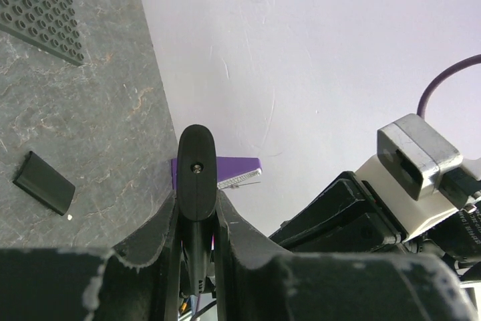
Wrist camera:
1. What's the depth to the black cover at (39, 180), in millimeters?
about 279 mm
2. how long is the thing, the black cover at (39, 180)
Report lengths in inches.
about 2.4 in
